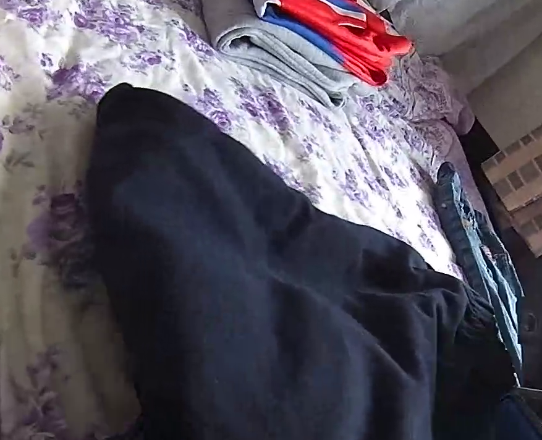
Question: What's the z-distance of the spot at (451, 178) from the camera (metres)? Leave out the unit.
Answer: 0.601

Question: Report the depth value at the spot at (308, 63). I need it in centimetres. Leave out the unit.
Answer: 38.9

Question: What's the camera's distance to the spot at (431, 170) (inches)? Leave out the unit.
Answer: 28.7

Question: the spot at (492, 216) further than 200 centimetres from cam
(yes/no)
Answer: no

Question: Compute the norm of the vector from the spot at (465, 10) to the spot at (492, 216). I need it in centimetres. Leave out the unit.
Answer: 58.0

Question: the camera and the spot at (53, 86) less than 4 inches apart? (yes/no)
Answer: no

